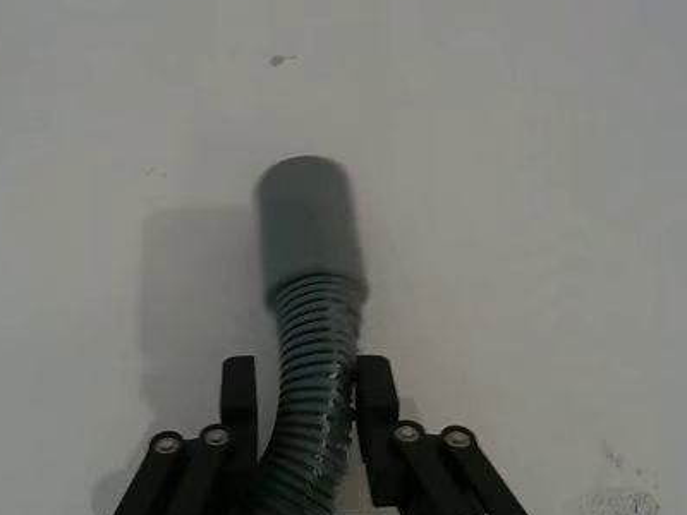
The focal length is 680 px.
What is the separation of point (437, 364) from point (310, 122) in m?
0.084

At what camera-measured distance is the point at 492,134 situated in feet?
0.686

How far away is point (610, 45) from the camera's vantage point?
0.228 m

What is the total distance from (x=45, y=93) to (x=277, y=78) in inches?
2.95

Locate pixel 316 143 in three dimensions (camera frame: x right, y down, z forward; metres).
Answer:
(-0.008, -0.034, 0.205)

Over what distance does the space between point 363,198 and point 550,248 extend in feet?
0.175

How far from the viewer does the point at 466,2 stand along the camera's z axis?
23.5cm

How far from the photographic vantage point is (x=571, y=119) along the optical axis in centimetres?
21.3

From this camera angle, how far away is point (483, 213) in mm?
196

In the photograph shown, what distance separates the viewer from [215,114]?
0.687 feet

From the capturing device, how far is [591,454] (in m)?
0.165

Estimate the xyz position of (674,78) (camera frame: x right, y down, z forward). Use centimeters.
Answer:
(10.1, -5.5, 22.2)

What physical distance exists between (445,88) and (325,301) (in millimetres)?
86

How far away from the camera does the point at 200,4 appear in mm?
232

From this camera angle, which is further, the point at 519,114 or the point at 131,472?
the point at 519,114

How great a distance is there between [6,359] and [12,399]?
0.012 m

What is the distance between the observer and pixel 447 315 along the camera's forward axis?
7.12 inches

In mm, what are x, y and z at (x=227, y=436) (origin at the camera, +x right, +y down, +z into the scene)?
(-26, 40, 146)

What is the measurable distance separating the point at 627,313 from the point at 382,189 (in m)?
0.074

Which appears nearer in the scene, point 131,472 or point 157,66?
point 131,472
